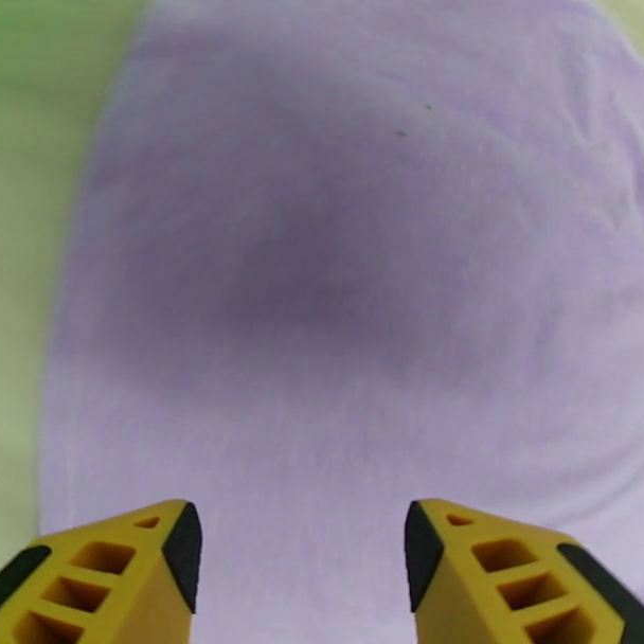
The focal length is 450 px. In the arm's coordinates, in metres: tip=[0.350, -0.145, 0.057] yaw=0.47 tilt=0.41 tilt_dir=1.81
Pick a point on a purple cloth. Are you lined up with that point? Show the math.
Purple cloth: pixel (381, 269)
Going straight down, the gripper lands at: (278, 451)
Error right in the image ≈ 0.032 m
Error up in the image ≈ 0.059 m
Image right, in the arm's axes = (cos(yaw), sin(yaw)) = (cos(0.47), sin(0.47)) = (0.892, 0.453)
Image up, in the arm's axes = (-sin(yaw), cos(yaw)) = (-0.453, 0.892)
Move = error right × image right + error up × image up = 0.032 × (0.892, 0.453) + 0.059 × (-0.453, 0.892) = (0.002, 0.067) m
Target = tip + move = (0.350, -0.145) + (0.002, 0.067) = (0.352, -0.078) m
Length of the move = √(0.002² + 0.067²) = 0.067 m
Lined up (within 0.02 m)? 0.067 ≥ 0.02, so no
